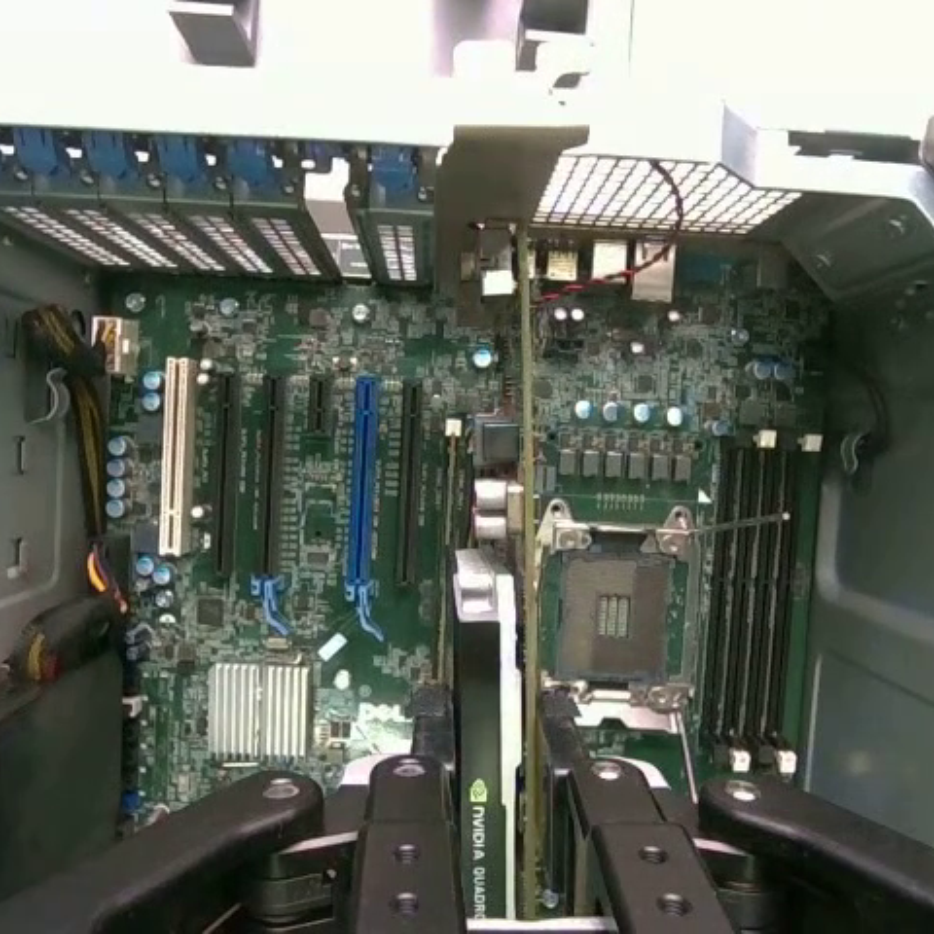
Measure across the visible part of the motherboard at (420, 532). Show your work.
Actual span: about 30.9 cm
Opposite edges: (131, 550), (814, 509)
Apparent span = sqrt((814 - 131)^2 + (550 - 509)^2) = 684 px
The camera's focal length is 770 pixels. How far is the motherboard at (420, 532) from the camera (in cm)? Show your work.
Depth = focal length * actual span / apparent span = 770 * 30.9 / 684 = 34.8 cm
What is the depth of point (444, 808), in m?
0.10
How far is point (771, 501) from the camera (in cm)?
34.5
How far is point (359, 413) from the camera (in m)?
0.34
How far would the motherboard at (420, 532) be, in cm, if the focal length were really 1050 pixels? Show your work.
Depth = focal length * actual span / apparent span = 1050 * 30.9 / 684 = 47.4 cm
